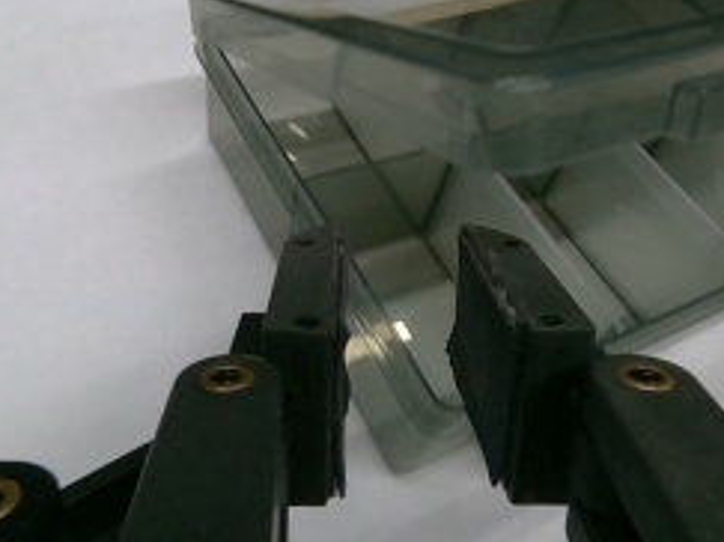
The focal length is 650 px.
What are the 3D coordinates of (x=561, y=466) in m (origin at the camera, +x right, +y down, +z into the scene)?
(0.025, 0.025, 0.082)

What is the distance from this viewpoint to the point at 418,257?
195 mm

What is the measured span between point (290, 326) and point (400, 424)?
0.07 meters

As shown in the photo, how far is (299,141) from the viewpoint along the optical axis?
0.22 meters

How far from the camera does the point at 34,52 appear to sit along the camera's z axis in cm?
21.9

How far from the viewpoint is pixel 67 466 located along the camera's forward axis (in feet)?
0.47

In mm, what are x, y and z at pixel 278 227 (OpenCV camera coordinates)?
(-22, -12, 174)

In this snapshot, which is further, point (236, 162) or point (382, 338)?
point (236, 162)

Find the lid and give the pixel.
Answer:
[627, 16]

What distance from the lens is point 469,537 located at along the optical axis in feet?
0.49

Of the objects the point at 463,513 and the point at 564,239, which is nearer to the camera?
the point at 463,513

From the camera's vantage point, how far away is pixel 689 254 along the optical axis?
17.5 cm

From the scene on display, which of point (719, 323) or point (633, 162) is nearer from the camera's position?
point (633, 162)

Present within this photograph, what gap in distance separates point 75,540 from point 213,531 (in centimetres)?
2.0

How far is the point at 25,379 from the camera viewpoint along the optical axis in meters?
0.15

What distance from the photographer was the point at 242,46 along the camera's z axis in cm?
16.7

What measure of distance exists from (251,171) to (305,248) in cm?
8.4

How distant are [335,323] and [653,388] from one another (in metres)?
0.04
